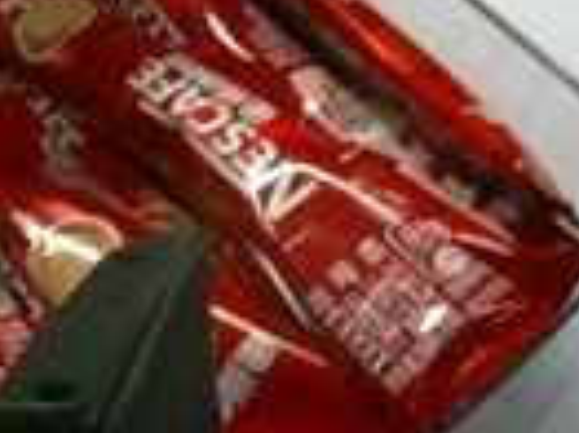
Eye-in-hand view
viewer distance to the spot at pixel (192, 413)	9 centimeters
camera-nearest of the spot at pixel (413, 262) and the spot at pixel (121, 320)	the spot at pixel (121, 320)
line length the spot at pixel (413, 262) to the spot at pixel (117, 284)	5 centimeters
3D dist the spot at pixel (183, 125) to the spot at pixel (121, 320)	7 centimeters
